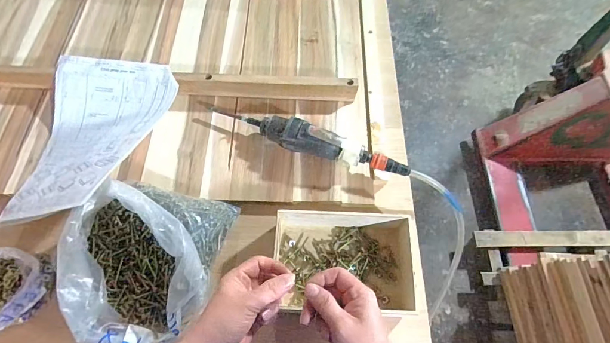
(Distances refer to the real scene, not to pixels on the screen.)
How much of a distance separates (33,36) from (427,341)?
2.924 feet

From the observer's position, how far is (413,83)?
167.6cm

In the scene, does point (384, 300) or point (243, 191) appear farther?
point (243, 191)

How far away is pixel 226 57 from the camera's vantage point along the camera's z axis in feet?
2.192

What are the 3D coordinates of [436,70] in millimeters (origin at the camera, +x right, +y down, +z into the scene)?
(657, -507, 1723)

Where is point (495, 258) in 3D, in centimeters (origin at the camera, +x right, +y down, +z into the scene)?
(67.9, 31.0, 122.7)

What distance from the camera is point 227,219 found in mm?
523

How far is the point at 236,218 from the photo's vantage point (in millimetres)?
551

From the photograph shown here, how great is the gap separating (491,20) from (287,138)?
184.8cm

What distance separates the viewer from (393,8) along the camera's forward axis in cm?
190.4

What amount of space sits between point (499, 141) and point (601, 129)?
331 millimetres

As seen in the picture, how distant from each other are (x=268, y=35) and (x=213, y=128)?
0.235 meters

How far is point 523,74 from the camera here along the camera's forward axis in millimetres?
1690

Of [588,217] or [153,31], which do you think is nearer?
[153,31]

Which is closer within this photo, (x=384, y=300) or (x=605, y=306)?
(x=384, y=300)

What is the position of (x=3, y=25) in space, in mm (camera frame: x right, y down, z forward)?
(-594, -287, 677)

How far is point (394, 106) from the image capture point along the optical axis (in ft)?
2.143

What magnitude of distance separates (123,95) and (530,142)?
141.5 centimetres

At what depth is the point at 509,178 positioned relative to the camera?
1371mm

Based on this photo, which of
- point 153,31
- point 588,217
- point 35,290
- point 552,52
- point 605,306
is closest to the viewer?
point 35,290

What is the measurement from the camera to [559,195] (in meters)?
1.442

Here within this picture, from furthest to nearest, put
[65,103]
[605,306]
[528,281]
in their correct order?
[528,281]
[605,306]
[65,103]

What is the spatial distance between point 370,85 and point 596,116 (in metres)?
1.083
